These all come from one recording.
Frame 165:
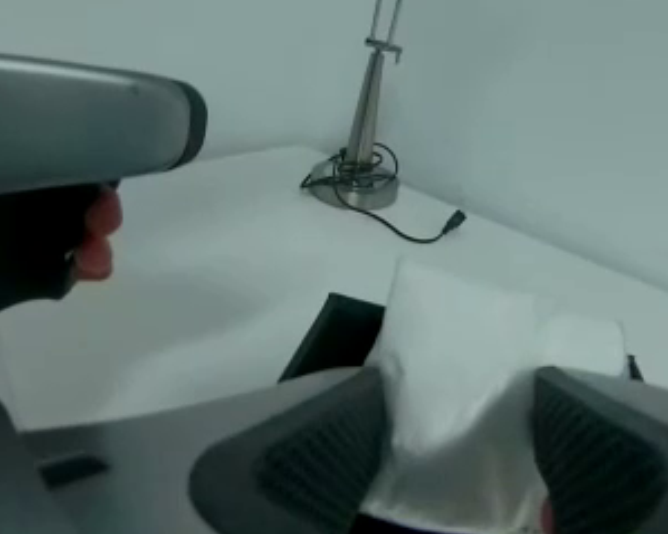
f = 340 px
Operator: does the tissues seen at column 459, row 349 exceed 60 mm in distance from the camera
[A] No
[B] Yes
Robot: B
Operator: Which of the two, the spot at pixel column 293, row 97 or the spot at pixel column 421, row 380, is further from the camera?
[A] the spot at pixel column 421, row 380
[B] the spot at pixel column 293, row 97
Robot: B
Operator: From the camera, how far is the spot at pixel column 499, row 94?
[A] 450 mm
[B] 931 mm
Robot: A
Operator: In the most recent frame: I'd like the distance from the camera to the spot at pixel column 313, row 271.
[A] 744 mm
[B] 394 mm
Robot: B
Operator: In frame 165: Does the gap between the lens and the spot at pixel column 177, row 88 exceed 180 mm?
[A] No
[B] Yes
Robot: A
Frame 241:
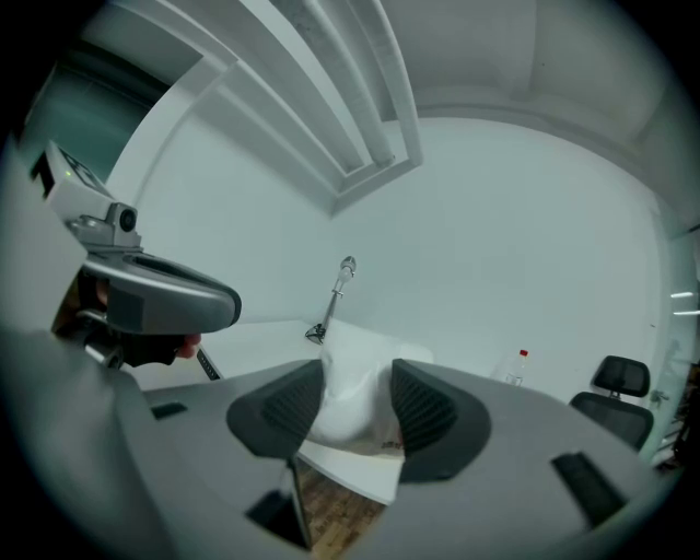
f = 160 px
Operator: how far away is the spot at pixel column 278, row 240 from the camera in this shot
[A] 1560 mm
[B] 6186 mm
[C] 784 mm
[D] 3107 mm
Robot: C
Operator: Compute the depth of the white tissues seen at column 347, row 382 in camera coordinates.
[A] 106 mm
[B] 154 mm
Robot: A
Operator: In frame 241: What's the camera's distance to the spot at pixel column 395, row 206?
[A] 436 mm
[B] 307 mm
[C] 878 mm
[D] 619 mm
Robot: C
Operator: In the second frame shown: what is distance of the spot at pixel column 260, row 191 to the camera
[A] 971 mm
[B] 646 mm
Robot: B
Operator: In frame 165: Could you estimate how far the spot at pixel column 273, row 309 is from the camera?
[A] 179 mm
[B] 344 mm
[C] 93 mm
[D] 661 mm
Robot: B
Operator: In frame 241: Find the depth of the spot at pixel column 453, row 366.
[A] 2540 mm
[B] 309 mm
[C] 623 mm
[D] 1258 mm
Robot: C
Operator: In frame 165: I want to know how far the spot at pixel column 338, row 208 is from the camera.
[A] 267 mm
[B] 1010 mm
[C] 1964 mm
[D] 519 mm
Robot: D
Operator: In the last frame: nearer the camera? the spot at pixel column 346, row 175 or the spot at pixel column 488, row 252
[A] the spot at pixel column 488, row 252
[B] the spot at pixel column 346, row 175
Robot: A
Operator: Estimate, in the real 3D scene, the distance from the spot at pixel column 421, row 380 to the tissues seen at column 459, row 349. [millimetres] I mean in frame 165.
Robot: 17 mm.
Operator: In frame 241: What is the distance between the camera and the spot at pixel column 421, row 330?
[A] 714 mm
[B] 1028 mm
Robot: A
